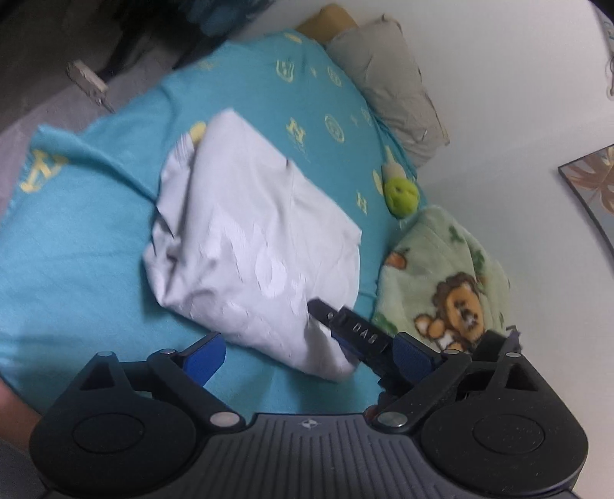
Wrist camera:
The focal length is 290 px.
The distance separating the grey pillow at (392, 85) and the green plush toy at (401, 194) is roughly 553 millimeters.
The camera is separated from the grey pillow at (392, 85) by 939 millimeters.
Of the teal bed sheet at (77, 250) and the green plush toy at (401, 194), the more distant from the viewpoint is the green plush toy.
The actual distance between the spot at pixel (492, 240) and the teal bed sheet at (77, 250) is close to 1352 millimeters.
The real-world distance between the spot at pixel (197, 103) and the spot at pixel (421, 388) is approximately 371 millimeters.
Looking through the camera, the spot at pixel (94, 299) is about 152 millimeters away.
